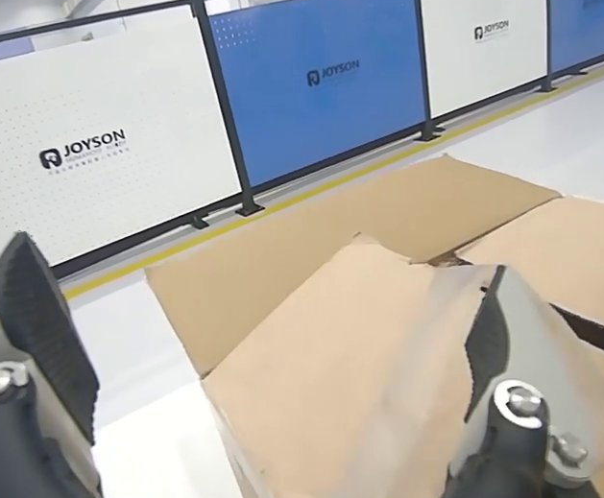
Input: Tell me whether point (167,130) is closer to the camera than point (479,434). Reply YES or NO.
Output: NO
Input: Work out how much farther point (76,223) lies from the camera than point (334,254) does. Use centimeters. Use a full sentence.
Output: The difference in camera distance, point (76,223) minus point (334,254), is 183 centimeters.
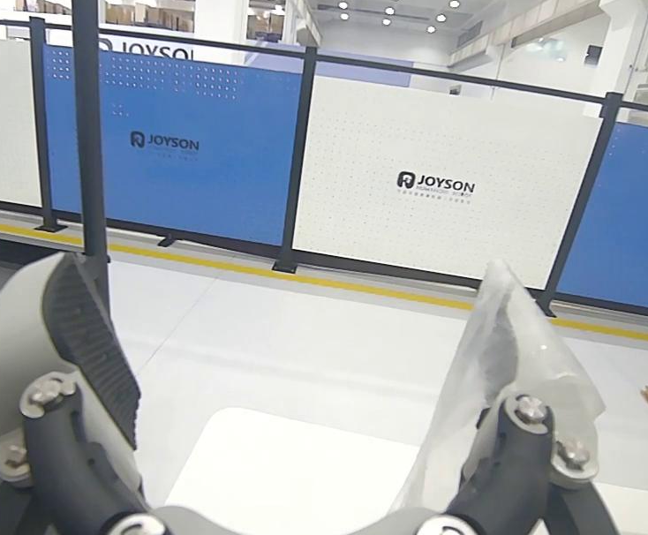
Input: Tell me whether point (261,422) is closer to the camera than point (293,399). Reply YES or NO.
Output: YES
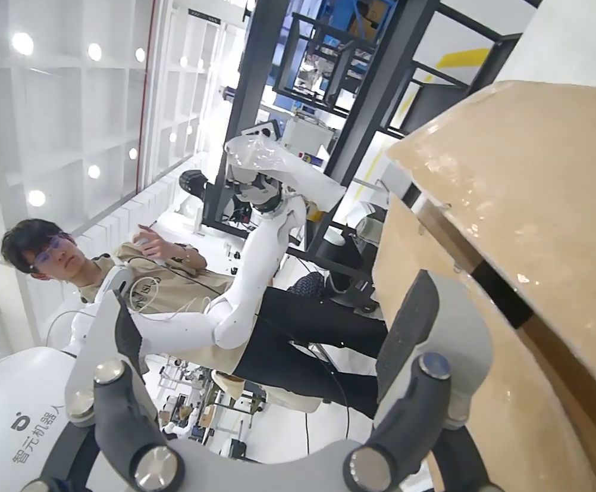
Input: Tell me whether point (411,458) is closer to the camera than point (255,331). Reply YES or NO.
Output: YES
